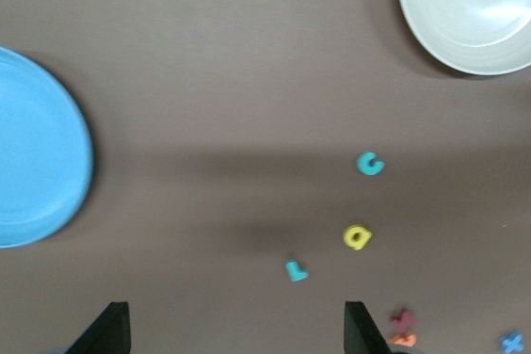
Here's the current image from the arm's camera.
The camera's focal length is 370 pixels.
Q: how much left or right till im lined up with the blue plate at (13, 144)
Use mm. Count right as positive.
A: -238
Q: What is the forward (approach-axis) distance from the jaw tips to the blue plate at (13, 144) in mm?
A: 205
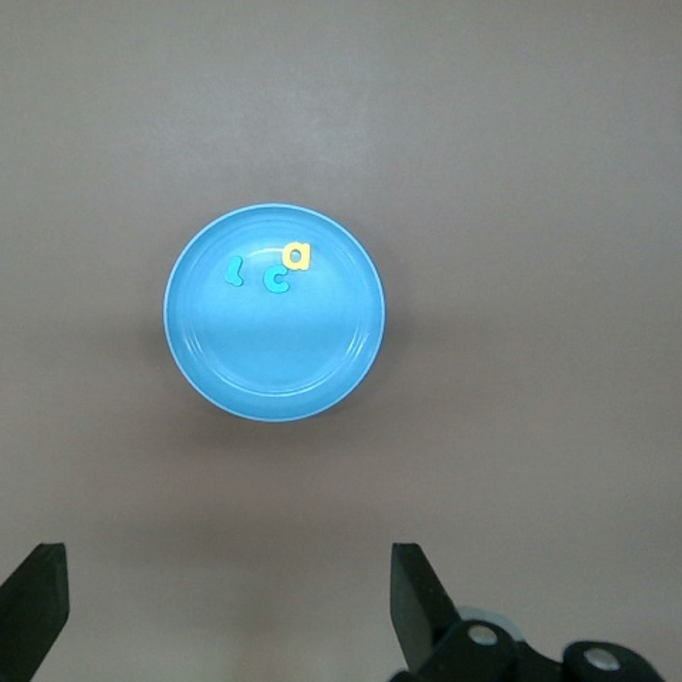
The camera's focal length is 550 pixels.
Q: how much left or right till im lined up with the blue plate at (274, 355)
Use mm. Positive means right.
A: 18
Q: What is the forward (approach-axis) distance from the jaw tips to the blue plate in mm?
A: 360
